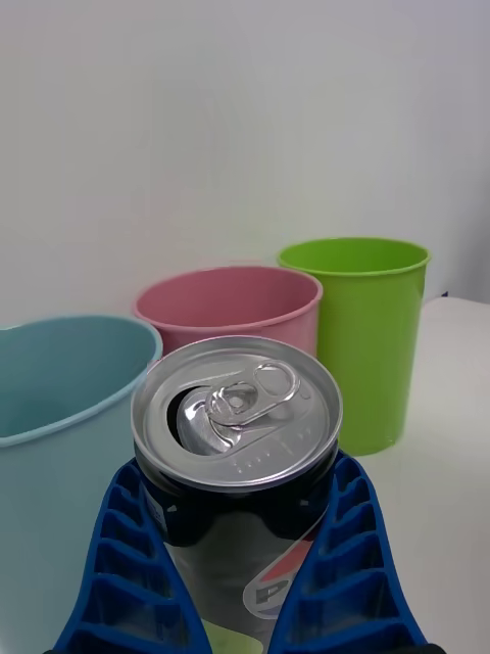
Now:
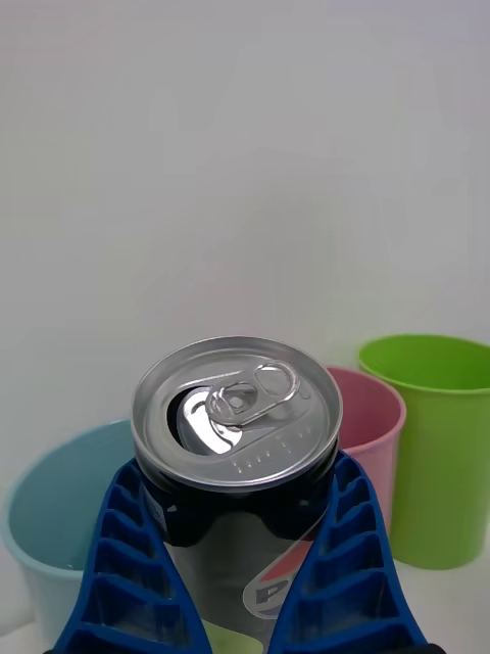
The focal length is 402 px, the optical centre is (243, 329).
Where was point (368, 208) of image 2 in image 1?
[279, 105]
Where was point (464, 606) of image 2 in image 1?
[388, 477]
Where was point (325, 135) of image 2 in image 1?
[226, 15]
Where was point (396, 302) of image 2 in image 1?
[315, 210]
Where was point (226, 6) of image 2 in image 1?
out of view
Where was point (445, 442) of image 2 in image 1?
[364, 326]
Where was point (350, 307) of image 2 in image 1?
[269, 212]
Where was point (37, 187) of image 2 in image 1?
out of view
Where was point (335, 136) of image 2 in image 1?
[237, 17]
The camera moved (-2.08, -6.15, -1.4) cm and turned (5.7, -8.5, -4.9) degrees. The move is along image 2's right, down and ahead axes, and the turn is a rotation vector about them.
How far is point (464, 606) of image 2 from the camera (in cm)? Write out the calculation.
Same point in image 1: (388, 477)
Lens distortion: small
Without the rotation = (388, 477) rotated by (-5.7, 8.5, 4.9) degrees = (452, 553)
Shift in y = 553 - 606 = -53 px
Pixels from centre = 553 - 329 = 224 px
Depth = (focal length * move down - pixels from centre * move ahead) / shift = (402 * (-6.15) - 224 * (-1.4)) / (-53) = (-2472.3 - (-313.6)) / (-53) = -2158.7 / (-53) = 40.7 cm
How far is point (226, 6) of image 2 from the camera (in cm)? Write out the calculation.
Same point in image 1: out of view, so can't triangulate
Depth ~ 38.1 cm
